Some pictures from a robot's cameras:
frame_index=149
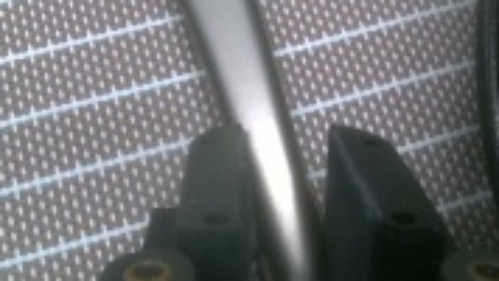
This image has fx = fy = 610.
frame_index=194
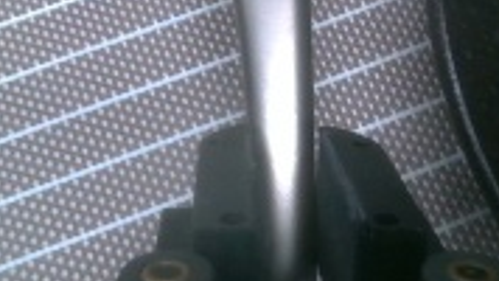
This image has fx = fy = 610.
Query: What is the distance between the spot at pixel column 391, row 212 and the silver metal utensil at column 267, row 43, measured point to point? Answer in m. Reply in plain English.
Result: They're about 0.035 metres apart.
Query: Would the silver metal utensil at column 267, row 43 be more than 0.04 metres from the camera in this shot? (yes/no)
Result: yes
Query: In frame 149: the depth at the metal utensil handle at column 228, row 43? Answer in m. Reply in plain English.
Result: Close to 0.101 metres.
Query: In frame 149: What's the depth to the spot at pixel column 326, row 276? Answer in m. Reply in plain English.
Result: I'd estimate 0.092 metres.
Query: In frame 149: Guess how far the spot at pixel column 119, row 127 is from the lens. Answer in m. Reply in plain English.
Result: I'd estimate 0.113 metres.
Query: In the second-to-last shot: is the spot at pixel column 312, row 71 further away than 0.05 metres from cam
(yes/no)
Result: yes
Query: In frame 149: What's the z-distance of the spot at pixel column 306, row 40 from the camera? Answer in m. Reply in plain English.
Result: Roughly 0.121 metres.
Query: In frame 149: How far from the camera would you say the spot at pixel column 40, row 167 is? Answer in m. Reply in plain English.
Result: Somewhere near 0.110 metres.
